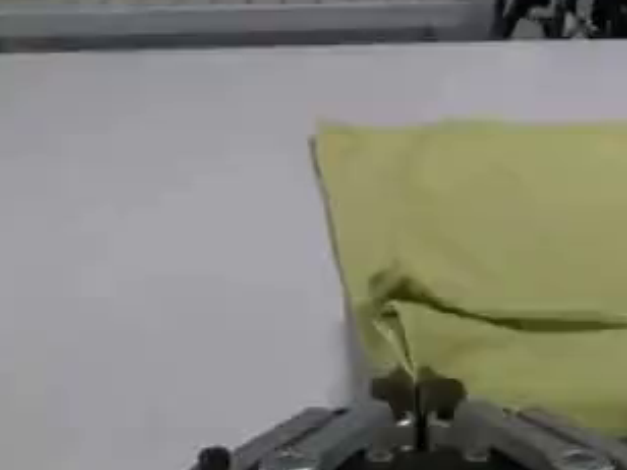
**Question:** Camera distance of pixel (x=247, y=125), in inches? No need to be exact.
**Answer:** 19 in.

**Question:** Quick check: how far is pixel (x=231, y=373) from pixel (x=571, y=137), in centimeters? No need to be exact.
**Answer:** 29 cm.

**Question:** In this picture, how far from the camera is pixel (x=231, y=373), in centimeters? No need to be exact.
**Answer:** 27 cm.

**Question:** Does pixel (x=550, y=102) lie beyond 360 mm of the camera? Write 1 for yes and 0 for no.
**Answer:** 1

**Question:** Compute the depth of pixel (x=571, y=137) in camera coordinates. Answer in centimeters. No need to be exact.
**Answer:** 43 cm.

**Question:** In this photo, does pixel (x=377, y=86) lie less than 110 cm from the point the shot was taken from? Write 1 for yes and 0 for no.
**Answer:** 1

